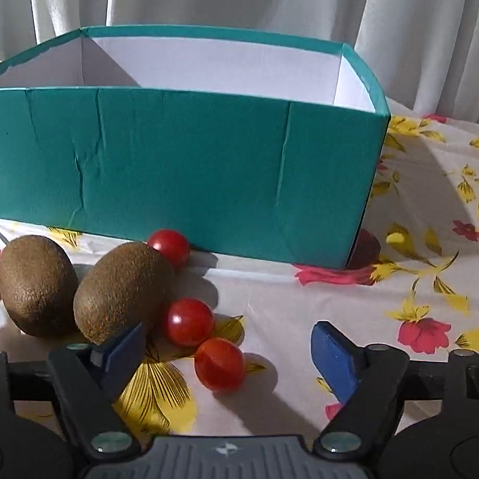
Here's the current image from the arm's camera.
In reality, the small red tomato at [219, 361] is 24 mm wide.
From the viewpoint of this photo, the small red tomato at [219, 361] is 175 mm away.
